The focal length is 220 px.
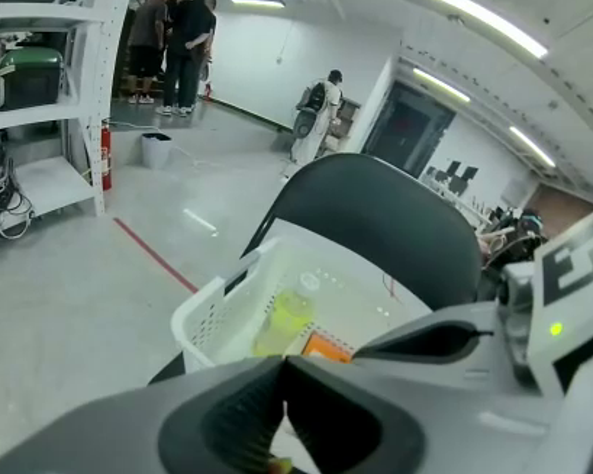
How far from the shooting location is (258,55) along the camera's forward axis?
145.51 inches

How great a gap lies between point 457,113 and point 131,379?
7108mm

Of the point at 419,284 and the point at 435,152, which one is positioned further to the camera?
the point at 435,152

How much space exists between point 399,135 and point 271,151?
403.4cm

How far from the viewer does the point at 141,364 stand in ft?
1.856

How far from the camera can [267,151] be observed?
3.330 m

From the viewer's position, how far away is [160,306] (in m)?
0.763

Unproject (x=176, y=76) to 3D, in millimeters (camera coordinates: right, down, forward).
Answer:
(-1417, -1980, 2106)

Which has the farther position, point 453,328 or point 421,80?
point 421,80

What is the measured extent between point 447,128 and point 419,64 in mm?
2185

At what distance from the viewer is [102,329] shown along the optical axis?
579 mm

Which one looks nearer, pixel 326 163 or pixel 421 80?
pixel 326 163

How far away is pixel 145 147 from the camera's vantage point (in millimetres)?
1483

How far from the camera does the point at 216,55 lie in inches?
153.55

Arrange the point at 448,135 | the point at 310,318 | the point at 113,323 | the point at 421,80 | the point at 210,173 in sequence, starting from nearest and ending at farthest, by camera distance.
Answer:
1. the point at 310,318
2. the point at 113,323
3. the point at 210,173
4. the point at 421,80
5. the point at 448,135

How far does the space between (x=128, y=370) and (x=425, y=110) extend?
277.78 inches

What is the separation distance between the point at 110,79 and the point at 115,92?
2.144m

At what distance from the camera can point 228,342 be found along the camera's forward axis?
36.7cm

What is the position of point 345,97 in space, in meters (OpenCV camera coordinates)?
(0.883, -2.443, 3.482)

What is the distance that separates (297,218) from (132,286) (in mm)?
812

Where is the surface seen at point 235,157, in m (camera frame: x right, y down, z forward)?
(-0.741, -0.994, 2.566)

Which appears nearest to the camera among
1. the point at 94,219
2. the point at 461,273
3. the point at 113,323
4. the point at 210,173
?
the point at 461,273

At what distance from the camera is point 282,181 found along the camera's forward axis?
8.092 feet
